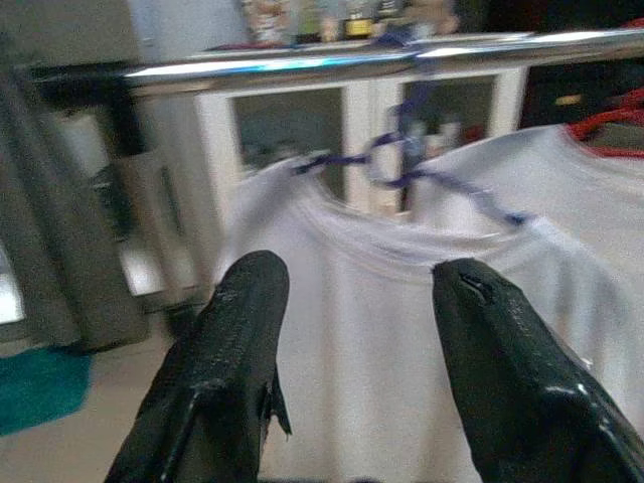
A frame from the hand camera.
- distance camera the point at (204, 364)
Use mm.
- 62 mm
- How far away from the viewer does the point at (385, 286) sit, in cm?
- 37.9 cm
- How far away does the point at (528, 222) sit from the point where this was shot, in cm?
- 30.4 cm
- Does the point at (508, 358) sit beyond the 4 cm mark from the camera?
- Yes
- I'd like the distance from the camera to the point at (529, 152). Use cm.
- 41.1 cm
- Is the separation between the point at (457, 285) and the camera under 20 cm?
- Yes
